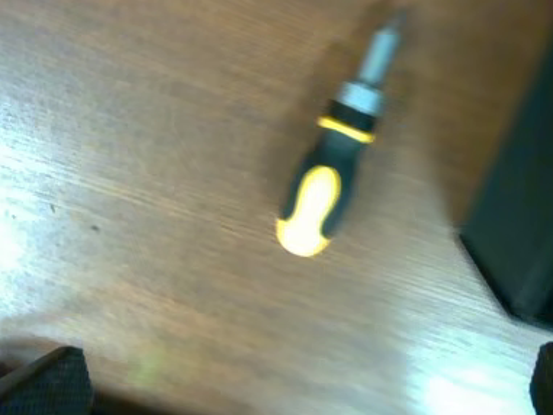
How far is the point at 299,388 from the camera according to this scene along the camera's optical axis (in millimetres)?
288

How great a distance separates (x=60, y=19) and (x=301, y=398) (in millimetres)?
245

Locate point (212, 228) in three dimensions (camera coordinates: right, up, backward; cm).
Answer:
(-3.4, -1.1, -25.8)

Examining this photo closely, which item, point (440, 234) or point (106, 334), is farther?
point (106, 334)

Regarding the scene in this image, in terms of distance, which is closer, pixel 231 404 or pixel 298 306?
pixel 298 306

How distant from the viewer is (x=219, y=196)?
9.87 inches

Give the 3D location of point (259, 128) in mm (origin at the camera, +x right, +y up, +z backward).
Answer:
(-8, 39, -236)

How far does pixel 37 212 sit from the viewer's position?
0.266 metres

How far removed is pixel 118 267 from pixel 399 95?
179 millimetres

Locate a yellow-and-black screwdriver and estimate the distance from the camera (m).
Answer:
(325, 185), 0.212 m

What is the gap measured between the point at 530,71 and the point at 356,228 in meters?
0.113

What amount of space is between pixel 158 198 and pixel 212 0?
4.04 inches

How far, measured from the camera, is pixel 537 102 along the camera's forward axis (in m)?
0.202

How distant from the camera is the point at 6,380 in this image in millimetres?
79

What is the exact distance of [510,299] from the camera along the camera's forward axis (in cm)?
17.3

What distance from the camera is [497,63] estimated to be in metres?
0.211

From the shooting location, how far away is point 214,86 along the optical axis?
23.1 centimetres

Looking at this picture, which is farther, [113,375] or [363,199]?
[113,375]
